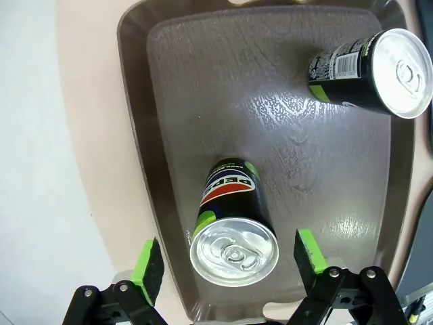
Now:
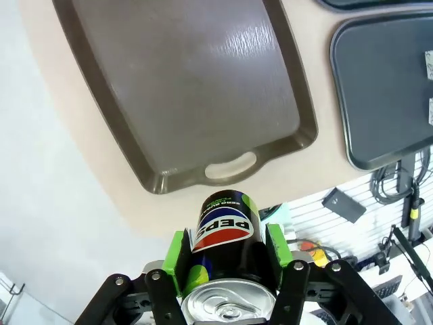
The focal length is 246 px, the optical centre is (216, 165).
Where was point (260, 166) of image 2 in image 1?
hidden
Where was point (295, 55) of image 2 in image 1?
[398, 213]
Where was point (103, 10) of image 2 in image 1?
[195, 89]
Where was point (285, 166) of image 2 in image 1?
hidden
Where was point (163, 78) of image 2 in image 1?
hidden
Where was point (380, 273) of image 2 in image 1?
out of view
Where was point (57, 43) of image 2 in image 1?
[107, 110]
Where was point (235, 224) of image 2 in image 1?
moved
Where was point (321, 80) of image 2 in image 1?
[404, 233]
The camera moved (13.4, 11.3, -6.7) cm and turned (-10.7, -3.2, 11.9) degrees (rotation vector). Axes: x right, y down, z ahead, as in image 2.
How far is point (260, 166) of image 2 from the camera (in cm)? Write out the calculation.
Same point in image 1: hidden, so can't triangulate
Depth by eye ≈ 36.9 cm
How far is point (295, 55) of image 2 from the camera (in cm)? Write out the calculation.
Same point in image 1: (398, 213)
Lens distortion: too large to triangulate
Depth by eye ≈ 29.7 cm
